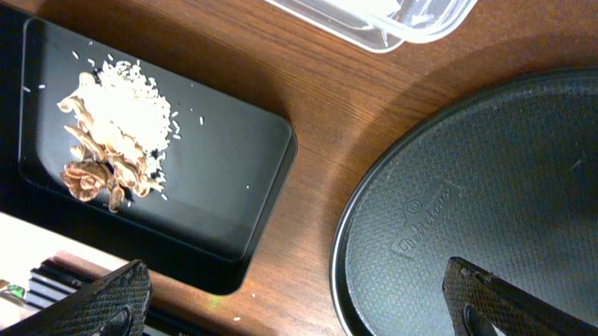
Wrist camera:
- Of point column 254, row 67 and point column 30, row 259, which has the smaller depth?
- Point column 254, row 67 is closer.
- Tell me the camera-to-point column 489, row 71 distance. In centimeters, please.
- It's about 23.8 centimetres away.
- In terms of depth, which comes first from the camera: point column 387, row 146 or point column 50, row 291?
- Point column 387, row 146, I think.
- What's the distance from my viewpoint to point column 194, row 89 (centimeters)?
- That's 26.3 centimetres.
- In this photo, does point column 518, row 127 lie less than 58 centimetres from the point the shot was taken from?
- Yep
